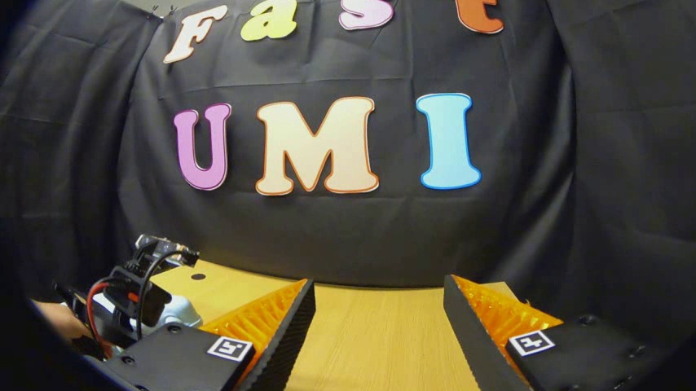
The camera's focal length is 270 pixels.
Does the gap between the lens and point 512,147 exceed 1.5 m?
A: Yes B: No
B
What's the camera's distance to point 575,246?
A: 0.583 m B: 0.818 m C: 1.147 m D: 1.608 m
A
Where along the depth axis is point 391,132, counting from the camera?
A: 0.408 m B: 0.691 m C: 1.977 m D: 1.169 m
B
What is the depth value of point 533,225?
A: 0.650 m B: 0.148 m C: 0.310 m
A
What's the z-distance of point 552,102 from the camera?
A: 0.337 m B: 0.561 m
B
